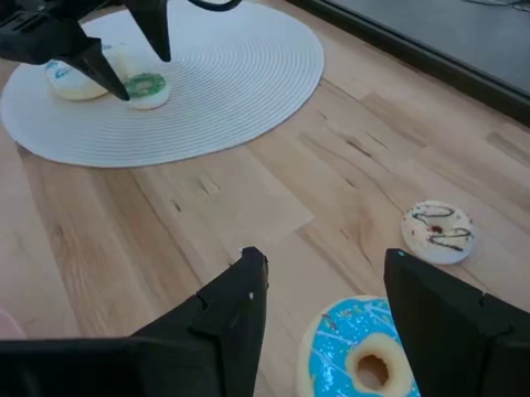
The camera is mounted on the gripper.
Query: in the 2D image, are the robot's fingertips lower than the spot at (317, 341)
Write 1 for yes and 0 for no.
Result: 0
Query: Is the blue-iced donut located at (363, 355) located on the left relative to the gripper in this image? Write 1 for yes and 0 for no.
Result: 0
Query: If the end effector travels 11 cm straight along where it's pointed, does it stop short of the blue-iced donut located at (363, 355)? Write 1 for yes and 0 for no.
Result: 0
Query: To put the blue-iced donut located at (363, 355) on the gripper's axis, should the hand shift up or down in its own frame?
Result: down
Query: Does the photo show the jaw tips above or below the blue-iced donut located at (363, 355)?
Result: above
